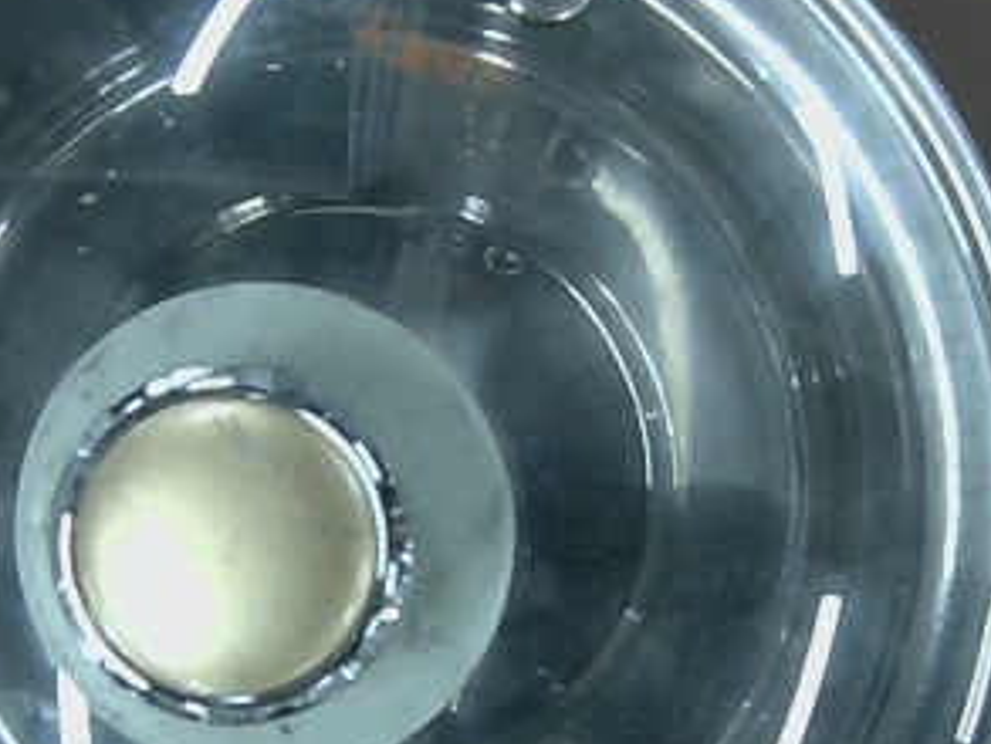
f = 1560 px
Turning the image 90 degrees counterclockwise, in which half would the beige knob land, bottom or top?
bottom
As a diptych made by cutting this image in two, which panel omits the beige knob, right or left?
right
